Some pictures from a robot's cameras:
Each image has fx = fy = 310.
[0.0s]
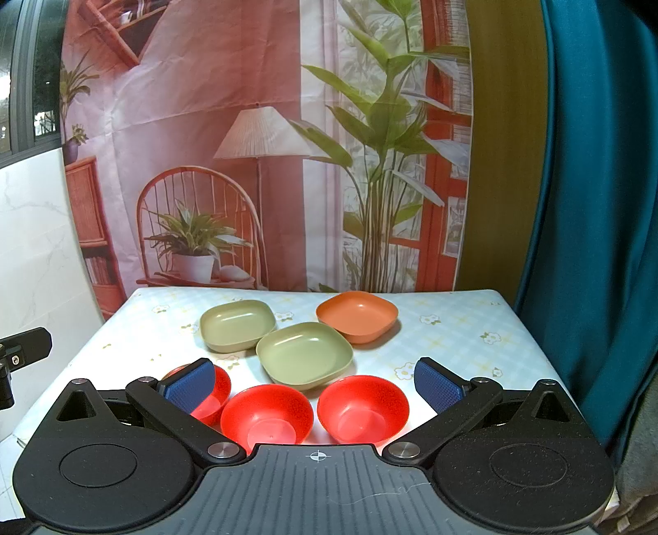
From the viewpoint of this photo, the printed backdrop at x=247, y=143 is 26.7 inches away.
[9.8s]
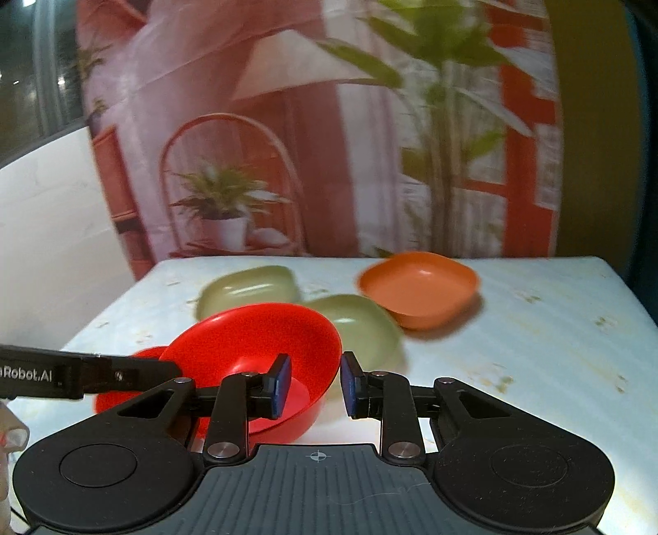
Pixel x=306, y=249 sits 27.1 inches from the camera.
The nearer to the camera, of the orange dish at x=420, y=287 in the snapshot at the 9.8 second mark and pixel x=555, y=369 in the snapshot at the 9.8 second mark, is pixel x=555, y=369 in the snapshot at the 9.8 second mark.
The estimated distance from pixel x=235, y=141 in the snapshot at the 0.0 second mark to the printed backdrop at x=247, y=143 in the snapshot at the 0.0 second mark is 1.4 inches.
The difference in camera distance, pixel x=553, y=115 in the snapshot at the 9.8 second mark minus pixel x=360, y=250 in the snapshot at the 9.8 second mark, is -11.7 inches.
